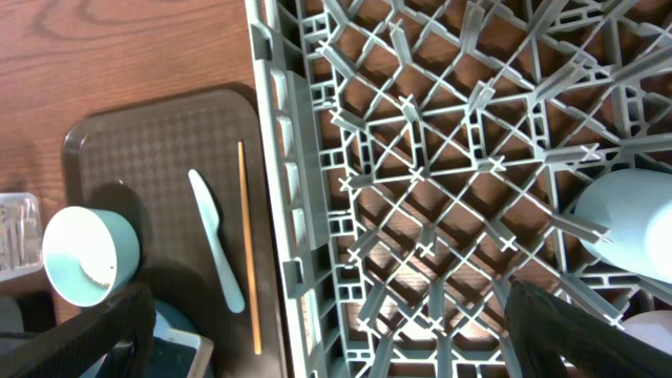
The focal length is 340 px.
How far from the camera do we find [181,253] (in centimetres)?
41.0

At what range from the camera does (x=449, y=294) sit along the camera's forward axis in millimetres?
318

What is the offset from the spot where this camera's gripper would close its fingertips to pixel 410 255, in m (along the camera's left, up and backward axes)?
(-0.071, -0.028, -0.216)

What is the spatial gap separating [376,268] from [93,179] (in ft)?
1.27

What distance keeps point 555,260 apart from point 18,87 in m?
0.71

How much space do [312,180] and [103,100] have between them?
32.4 centimetres

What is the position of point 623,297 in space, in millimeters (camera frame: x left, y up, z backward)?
(-231, -88, -269)

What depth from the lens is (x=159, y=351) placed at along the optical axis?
297mm

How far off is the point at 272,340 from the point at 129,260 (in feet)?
0.65

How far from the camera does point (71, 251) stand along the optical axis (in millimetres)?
437

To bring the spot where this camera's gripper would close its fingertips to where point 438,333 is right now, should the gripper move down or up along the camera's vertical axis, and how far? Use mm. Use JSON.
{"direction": "down", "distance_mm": 101}

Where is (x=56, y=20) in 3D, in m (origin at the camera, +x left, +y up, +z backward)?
(0.378, 0.228, -0.461)

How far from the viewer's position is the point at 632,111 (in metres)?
0.26

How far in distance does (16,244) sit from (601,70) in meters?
0.68

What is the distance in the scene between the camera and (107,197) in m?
0.44

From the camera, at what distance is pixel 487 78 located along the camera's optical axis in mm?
299

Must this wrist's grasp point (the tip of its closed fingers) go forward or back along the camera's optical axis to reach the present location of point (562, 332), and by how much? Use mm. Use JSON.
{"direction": "back", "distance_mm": 24}

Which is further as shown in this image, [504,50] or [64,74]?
[64,74]

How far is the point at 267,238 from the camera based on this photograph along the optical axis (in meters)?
0.37

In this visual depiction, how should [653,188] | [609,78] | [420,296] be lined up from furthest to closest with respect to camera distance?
[420,296], [609,78], [653,188]

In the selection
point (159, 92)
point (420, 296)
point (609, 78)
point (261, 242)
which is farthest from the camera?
point (159, 92)

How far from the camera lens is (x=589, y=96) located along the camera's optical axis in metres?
0.27

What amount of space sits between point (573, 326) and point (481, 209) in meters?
0.26

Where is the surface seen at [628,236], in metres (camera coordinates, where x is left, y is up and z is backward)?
(-0.179, -0.030, -0.204)

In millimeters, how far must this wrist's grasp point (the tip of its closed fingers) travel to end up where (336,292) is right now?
255

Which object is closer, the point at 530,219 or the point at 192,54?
the point at 530,219
